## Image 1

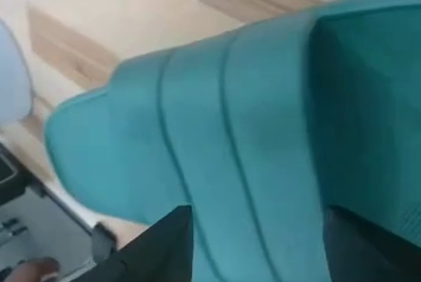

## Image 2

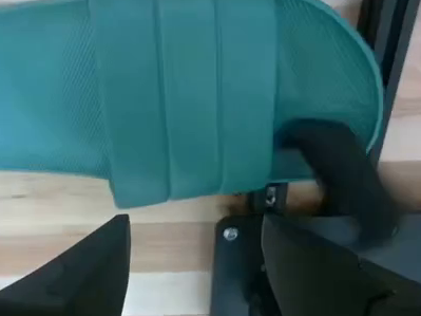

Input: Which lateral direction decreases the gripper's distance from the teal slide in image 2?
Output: left
